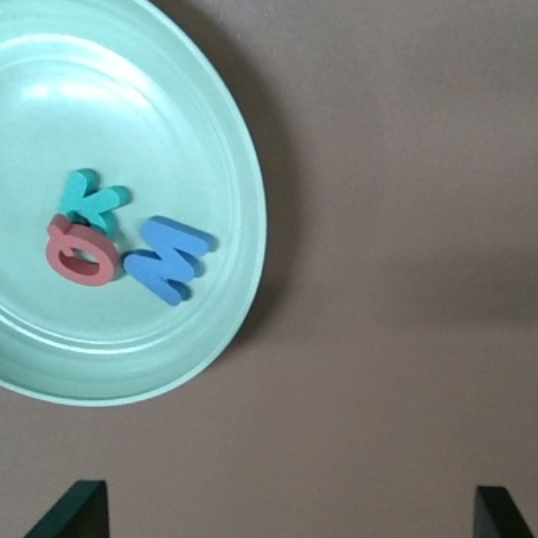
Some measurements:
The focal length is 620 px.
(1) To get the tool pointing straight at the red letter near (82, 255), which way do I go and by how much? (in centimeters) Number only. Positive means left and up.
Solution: [+10.7, +6.3]
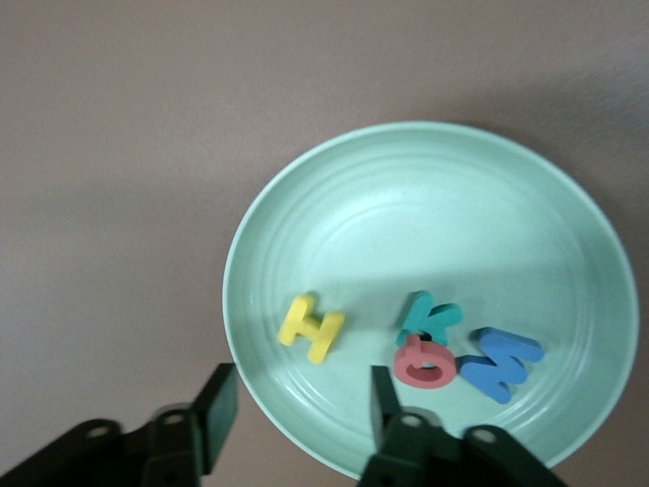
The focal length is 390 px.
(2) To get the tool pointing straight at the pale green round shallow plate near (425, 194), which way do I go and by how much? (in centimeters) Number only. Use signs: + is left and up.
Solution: [-5.9, +8.6]
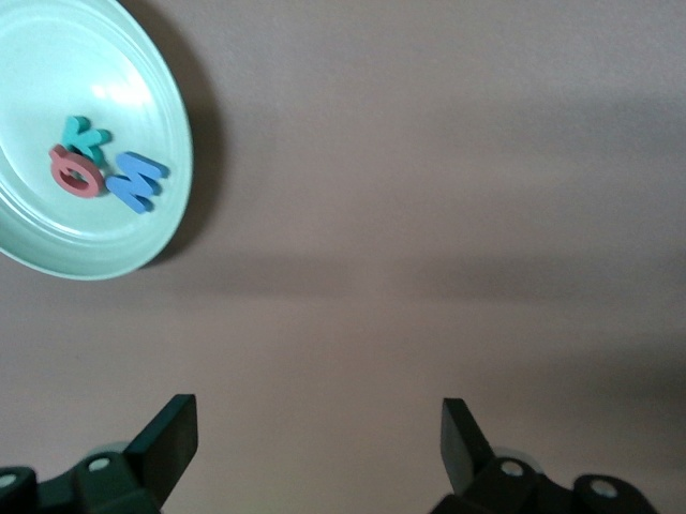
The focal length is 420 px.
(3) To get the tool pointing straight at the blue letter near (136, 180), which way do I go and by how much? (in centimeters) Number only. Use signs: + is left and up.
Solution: [+13.3, +10.7]
